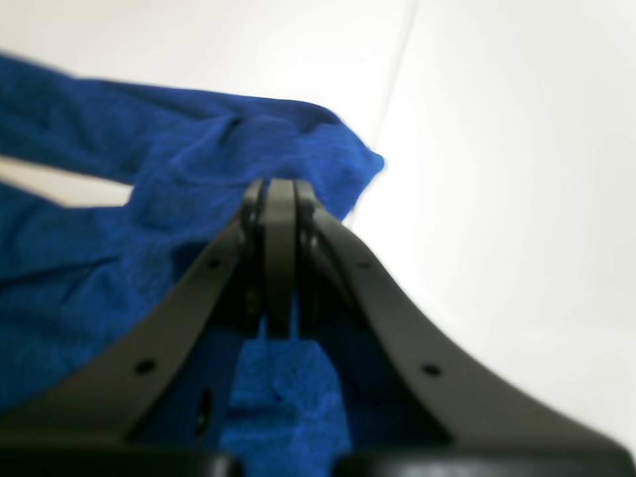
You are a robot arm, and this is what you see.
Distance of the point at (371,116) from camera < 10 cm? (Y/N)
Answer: N
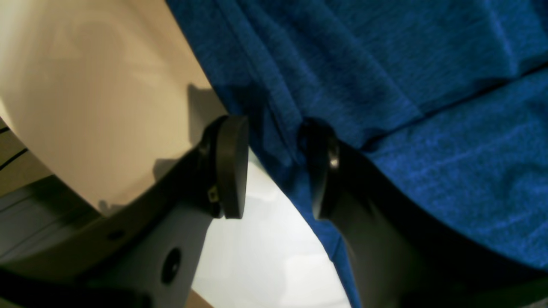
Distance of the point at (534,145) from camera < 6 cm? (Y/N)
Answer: N
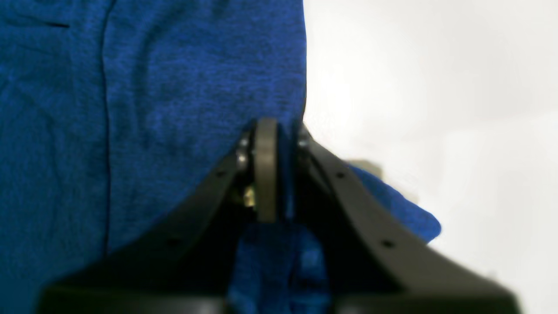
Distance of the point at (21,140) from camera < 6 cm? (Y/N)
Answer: N
